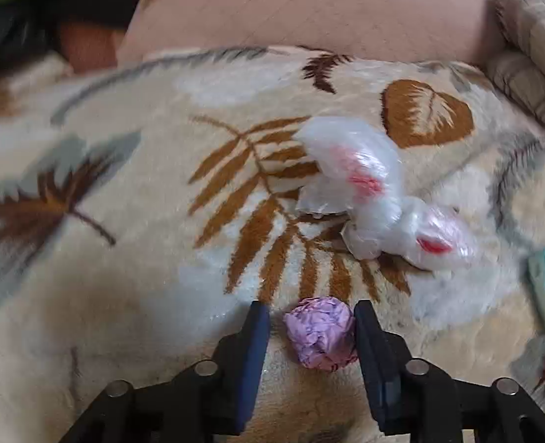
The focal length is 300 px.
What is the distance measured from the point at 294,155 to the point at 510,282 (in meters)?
0.160

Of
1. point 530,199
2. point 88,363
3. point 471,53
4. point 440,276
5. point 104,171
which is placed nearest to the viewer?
point 88,363

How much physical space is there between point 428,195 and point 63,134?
27.2 cm

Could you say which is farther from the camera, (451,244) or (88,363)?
(451,244)

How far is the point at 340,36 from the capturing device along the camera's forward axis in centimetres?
33.1

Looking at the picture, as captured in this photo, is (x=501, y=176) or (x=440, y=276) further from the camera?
(x=501, y=176)

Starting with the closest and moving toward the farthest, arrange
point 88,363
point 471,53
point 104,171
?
point 88,363 → point 104,171 → point 471,53

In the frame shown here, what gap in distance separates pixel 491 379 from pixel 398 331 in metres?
0.061

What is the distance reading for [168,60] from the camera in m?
0.271

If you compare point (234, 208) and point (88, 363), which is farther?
point (234, 208)

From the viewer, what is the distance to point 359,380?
110 mm

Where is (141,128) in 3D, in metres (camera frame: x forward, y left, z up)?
(0.193, 0.093, 0.065)

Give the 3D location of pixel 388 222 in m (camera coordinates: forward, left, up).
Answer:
(0.125, -0.050, 0.000)

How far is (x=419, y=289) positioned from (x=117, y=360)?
0.143 meters

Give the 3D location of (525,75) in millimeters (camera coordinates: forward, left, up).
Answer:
(315, -390, 243)

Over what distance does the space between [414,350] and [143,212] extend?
0.488 ft

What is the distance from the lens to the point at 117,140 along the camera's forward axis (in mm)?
184

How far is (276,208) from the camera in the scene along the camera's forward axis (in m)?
0.159

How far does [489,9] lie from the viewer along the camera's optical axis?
320mm

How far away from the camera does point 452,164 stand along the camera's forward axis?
0.672 feet

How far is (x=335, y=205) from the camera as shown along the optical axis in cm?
13.9

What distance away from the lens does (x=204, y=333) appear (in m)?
0.116

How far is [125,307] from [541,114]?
21.17 inches
